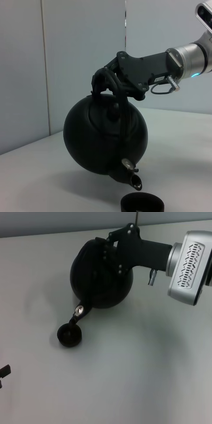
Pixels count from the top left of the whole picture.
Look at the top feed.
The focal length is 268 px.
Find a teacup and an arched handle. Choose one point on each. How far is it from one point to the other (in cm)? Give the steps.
Teacup: pixel (142, 204), depth: about 34.3 cm
Arched handle: pixel (98, 81), depth: about 37.7 cm
Gap across the image: about 16.8 cm
Depth gap = 37.7 - 34.3 = 3.4 cm
Straight-line distance = sqrt(gap across the image^2 + depth gap^2) = sqrt(16.8^2 + 3.4^2) = 17.1 cm
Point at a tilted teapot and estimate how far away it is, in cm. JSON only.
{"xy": [103, 137], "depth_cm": 35.5}
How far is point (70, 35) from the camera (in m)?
0.72
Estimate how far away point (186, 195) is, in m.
0.39
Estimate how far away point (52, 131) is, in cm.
71.2
